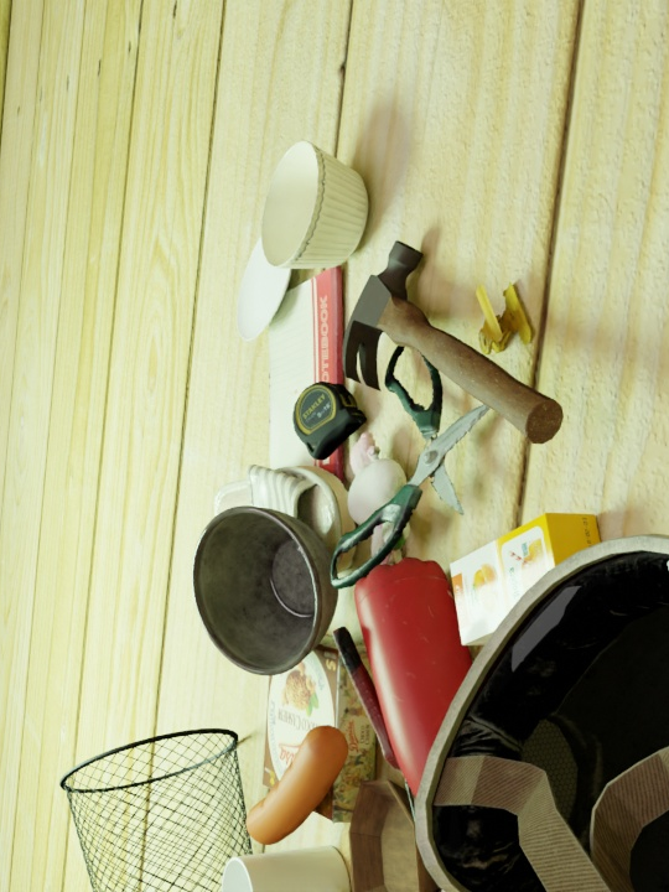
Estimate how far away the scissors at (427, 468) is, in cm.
88.9
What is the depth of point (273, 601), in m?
0.948
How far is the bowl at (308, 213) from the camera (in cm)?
103.3
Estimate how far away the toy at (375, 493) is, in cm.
93.7
